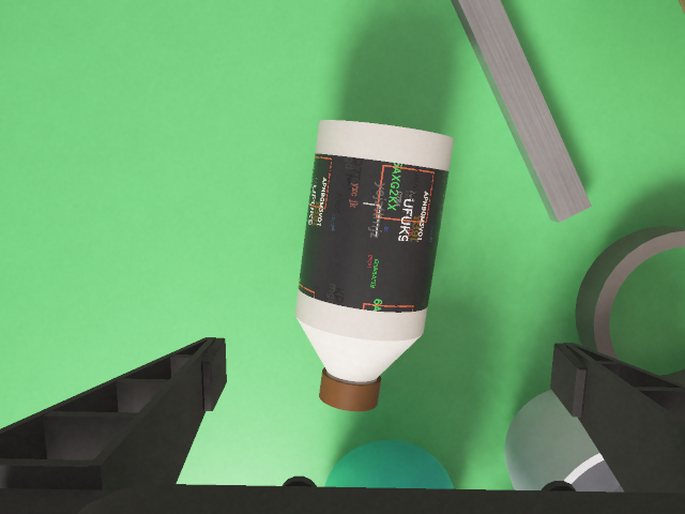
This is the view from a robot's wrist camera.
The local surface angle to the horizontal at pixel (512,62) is 0 degrees.
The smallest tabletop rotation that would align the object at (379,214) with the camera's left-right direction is 82 degrees.
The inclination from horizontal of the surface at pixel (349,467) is 88 degrees.
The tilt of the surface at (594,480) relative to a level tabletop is 0 degrees.
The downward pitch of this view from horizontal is 82 degrees.
